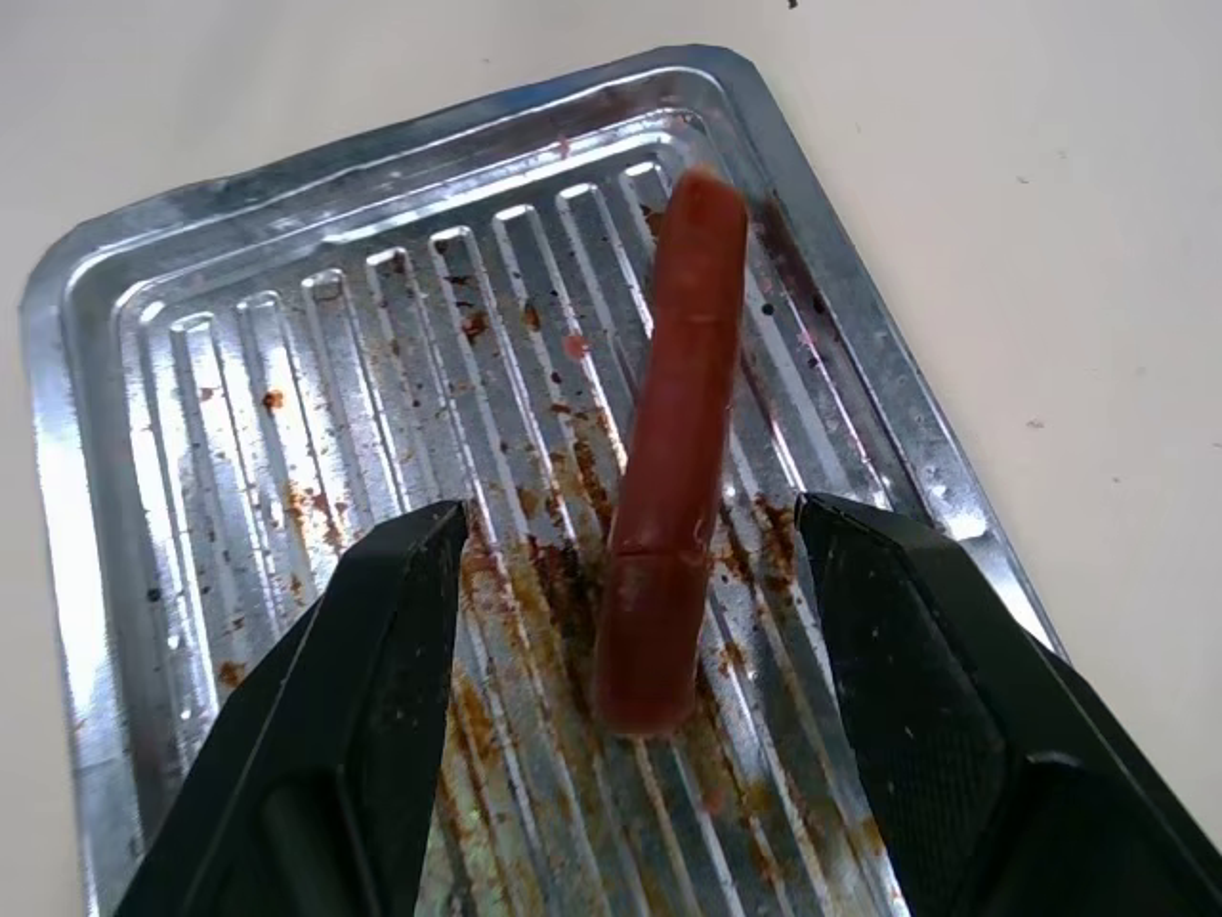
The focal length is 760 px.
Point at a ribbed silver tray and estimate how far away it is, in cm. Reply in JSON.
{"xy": [172, 344], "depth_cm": 14.5}
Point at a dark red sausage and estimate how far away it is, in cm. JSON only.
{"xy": [669, 459], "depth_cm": 11.5}
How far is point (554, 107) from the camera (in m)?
0.148
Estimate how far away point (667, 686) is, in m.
0.109
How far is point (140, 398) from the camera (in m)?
0.141
